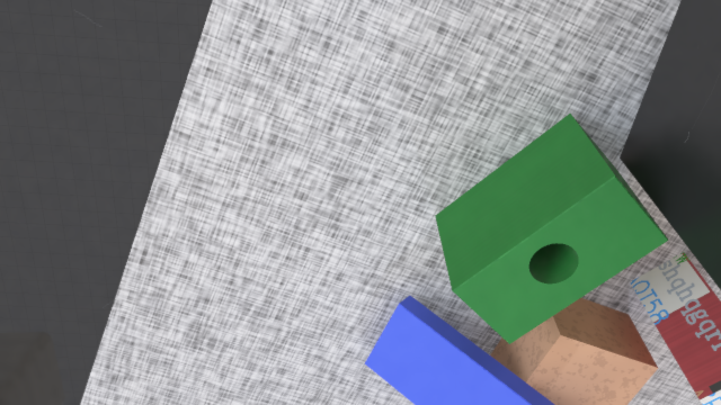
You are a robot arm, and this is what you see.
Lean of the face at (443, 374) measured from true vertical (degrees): 55°
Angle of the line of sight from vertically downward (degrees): 30°
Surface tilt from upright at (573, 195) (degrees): 0°
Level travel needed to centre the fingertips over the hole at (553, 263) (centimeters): 12.8 centimetres
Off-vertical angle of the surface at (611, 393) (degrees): 90°
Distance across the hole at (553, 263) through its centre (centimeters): 2.1 centimetres
